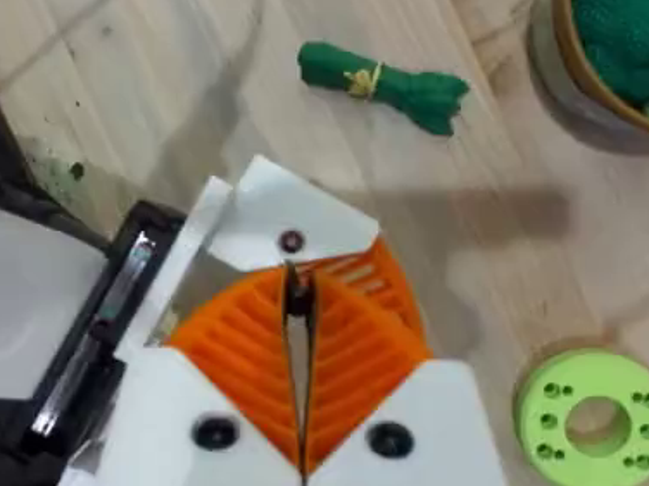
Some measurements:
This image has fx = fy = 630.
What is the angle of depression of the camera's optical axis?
85 deg.

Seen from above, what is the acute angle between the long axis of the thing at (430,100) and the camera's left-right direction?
19 deg.

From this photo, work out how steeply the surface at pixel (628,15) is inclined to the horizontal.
7 deg.

